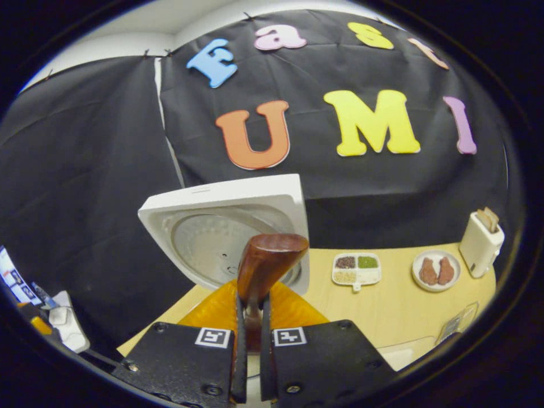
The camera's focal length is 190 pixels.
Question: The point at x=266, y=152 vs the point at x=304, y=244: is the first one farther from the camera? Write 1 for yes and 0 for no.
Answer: 1

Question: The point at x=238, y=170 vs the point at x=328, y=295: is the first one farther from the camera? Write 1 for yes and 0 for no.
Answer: 1

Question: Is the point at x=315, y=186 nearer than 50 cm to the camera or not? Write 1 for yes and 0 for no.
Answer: 0

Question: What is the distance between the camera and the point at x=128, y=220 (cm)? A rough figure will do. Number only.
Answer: 76

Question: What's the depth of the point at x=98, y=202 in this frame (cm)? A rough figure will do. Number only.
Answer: 67

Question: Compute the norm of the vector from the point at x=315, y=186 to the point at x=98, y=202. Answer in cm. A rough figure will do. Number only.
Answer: 114

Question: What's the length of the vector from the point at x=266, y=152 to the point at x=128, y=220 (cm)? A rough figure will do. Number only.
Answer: 82

